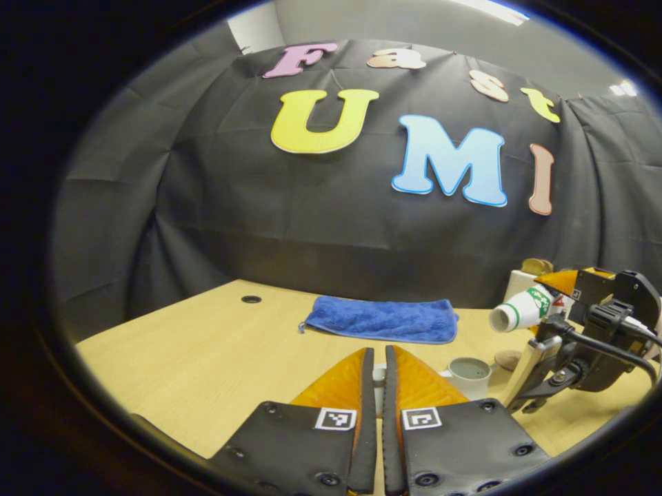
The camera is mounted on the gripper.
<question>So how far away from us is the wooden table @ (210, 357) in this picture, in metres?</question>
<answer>Roughly 0.267 metres</answer>
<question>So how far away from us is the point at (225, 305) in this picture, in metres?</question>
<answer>Roughly 0.490 metres</answer>
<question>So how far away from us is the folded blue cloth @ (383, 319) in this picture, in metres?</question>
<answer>Roughly 0.442 metres</answer>
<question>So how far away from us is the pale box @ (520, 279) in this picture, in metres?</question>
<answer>Roughly 0.449 metres</answer>
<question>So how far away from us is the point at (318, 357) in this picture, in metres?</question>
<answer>Roughly 0.322 metres</answer>
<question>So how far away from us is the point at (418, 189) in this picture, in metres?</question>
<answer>Roughly 0.582 metres</answer>
